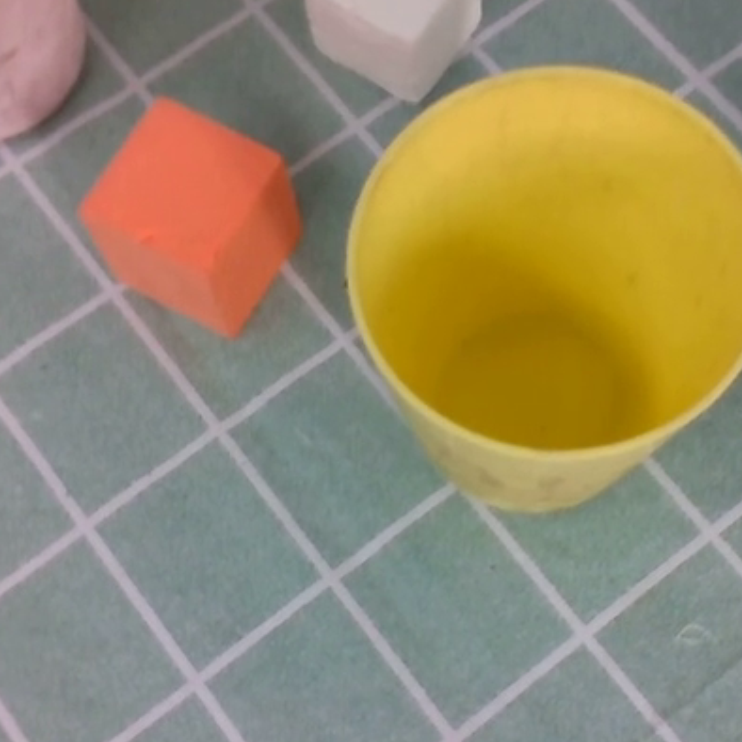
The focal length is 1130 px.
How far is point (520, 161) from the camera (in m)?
0.241
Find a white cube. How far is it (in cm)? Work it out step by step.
Position in the image: (396, 34)
Opposite edges: (315, 42), (466, 42)
Size in pixels = 466 − 315 = 151 px
Physical size ≈ 4.2 cm
Distance from the camera = focal length × physical size ÷ size in pixels = 1130 × 4.2 ÷ 151 = 31.4 cm
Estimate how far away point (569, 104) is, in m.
0.226
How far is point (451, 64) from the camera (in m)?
0.329
